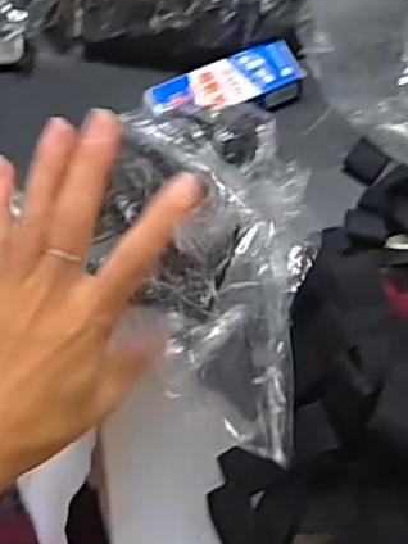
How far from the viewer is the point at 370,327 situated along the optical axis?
1.148ft

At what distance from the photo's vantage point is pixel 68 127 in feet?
1.085

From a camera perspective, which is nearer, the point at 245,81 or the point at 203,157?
the point at 203,157

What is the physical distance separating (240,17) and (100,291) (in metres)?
0.260

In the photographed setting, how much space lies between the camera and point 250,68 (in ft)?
1.661

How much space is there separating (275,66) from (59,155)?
0.750ft

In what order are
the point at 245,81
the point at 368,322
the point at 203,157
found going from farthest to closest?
the point at 245,81, the point at 203,157, the point at 368,322

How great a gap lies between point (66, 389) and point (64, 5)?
11.95 inches

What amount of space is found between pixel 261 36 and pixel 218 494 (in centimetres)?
31.1

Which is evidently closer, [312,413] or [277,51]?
[312,413]

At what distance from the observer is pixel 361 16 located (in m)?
0.505

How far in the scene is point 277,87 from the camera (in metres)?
0.504

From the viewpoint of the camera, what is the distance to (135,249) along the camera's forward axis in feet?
1.081

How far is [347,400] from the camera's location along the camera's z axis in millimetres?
343

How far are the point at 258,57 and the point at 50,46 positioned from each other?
0.545ft

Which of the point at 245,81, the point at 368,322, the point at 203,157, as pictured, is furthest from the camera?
the point at 245,81

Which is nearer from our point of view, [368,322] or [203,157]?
[368,322]

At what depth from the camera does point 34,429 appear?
1.057 ft

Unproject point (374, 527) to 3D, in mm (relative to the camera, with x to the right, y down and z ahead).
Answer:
(85, 126, 361)

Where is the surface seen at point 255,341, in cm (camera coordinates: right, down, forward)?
(2.6, 3.4, 35.8)

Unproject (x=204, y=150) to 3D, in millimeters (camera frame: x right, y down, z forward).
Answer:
(1, -67, 394)

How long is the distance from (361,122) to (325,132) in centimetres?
2.7

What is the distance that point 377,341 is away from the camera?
345mm
